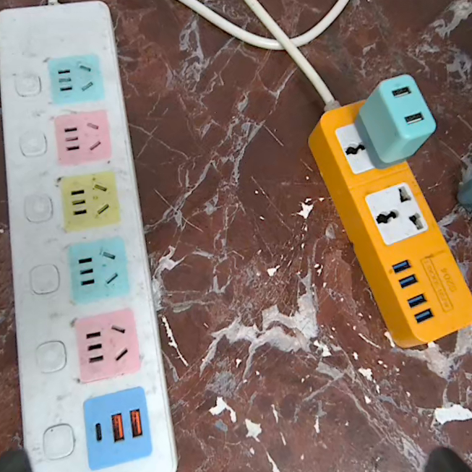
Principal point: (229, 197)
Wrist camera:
Measured from the camera, what are the coordinates of the white power strip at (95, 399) along x right, y down, z forward? Please use cm. Answer: (-7.5, 10.4, 27.2)
With axes x right, y down, z forward, give the vector in cm that goes from the camera to the teal plug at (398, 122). Answer: (10.3, -4.4, 29.8)
